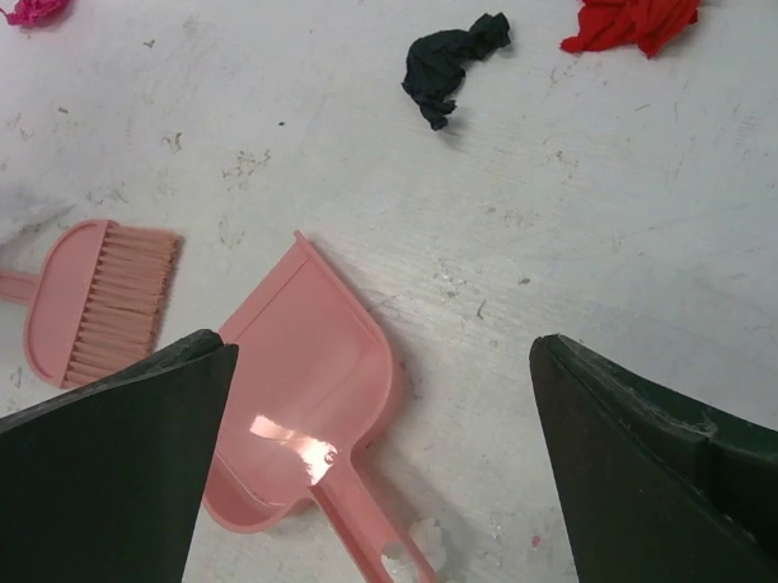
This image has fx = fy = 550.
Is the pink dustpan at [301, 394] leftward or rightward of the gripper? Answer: left
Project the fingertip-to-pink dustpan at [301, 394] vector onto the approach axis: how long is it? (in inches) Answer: 3.0 inches
